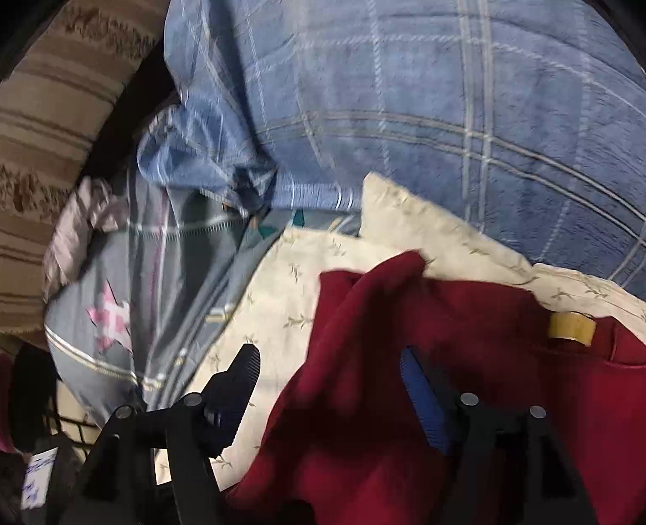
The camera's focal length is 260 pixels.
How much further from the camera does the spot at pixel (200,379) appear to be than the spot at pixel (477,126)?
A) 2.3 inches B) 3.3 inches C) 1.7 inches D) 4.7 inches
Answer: B
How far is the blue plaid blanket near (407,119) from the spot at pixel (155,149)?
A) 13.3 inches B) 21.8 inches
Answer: A
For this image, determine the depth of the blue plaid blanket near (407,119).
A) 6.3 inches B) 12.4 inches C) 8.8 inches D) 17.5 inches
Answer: A
